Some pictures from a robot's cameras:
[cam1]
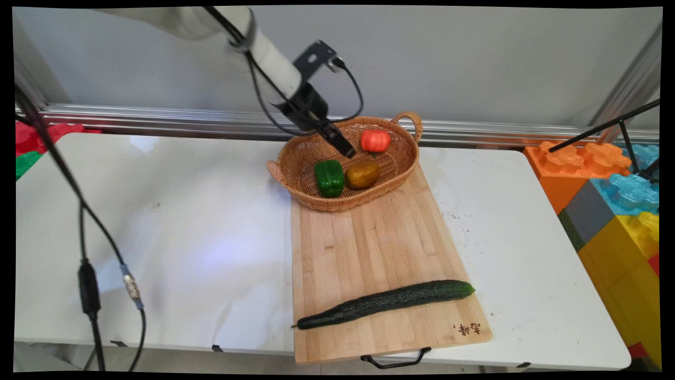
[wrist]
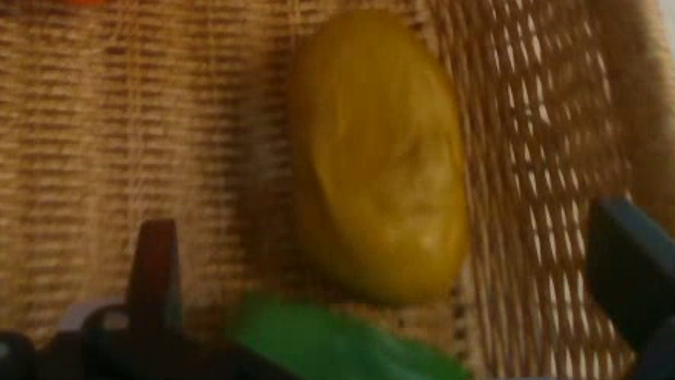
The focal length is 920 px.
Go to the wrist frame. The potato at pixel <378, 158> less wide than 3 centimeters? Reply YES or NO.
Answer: NO.
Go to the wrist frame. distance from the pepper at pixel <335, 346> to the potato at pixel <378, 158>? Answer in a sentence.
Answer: It's about 6 centimeters.
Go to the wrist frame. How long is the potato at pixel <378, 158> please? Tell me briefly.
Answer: 9 centimeters, roughly.
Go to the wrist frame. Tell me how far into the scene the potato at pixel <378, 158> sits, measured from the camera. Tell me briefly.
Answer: Around 27 centimeters.
